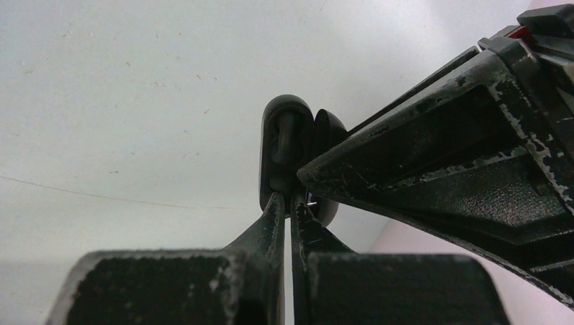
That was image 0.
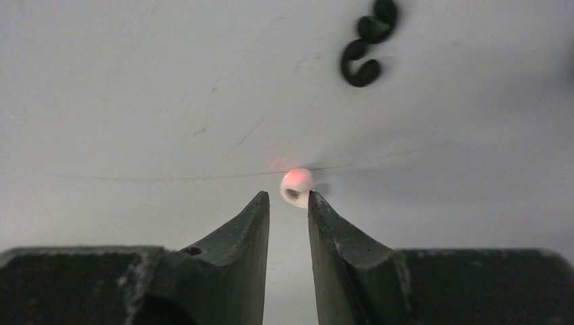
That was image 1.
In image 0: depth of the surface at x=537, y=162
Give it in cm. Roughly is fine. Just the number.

8

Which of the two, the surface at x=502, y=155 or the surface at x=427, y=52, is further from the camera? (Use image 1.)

surface at x=502, y=155

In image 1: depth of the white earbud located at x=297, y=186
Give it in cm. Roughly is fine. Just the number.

19

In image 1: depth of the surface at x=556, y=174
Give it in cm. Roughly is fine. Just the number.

22

